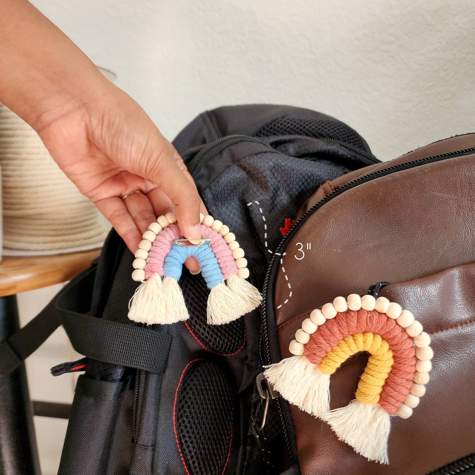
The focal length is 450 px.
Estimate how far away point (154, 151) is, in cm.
30.1
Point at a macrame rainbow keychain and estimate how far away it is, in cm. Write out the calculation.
Location: (379, 373)
Edges: (322, 419), (399, 305)
Size in pixels = √((399 − 322)² + (419 − 305)²) = 138 px
Actual size ≈ 8.1 cm
Depth = focal length × actual size ÷ size in pixels = 450 × 8.1 ÷ 138 = 26.4 cm
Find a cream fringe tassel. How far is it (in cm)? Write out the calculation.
Location: (362, 428)
Edges: (334, 409), (387, 448)
Size in pixels = √((387 − 334)² + (448 − 409)²) = 66 px
Actual size ≈ 3.9 cm
Depth = focal length × actual size ÷ size in pixels = 450 × 3.9 ÷ 66 = 26.6 cm
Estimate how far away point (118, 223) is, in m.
0.347
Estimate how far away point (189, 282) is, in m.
0.317
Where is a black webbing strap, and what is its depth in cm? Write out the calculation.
Location: (109, 333)
Edges: (57, 299), (165, 368)
Size in pixels = √((165 − 57)² + (368 − 299)²) = 128 px
Actual size ≈ 8.3 cm
Depth = focal length × actual size ÷ size in pixels = 450 × 8.3 ÷ 128 = 29.2 cm
